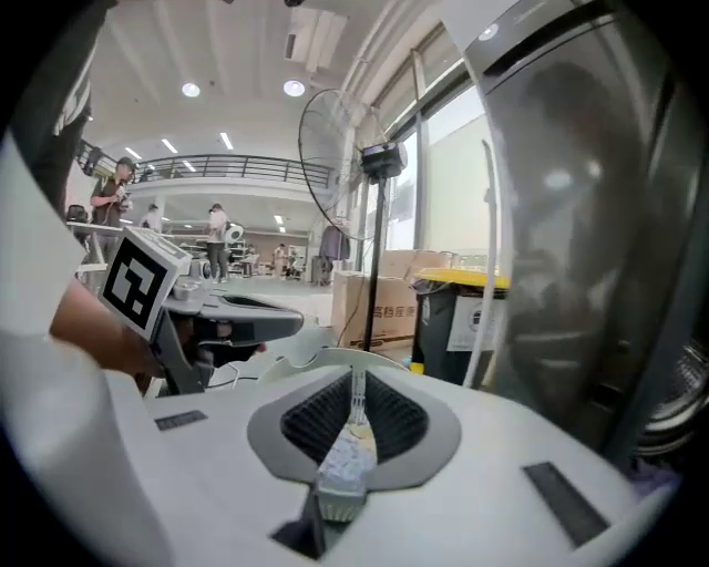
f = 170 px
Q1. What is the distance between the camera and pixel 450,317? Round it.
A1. approximately 0.6m

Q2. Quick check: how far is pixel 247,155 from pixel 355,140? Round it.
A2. approximately 3.1m

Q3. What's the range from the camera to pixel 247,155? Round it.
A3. approximately 3.6m

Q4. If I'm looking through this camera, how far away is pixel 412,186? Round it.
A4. approximately 1.8m

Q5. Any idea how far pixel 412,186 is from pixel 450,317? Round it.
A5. approximately 1.8m

